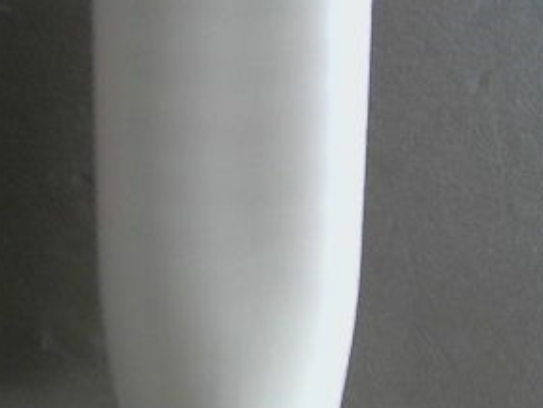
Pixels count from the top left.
So how far away from us is the point at column 117, row 134 in this picture in mm?
116
Depth estimate for the point at column 151, row 65, please. (in mm)
114
Give me the difference in range between the point at column 6, row 107 and the point at column 166, row 50, the first being farther. (in mm)
72
does the point at column 246, row 71 sit closer to the lens than the point at column 420, row 355 does
Reply YES or NO.
YES
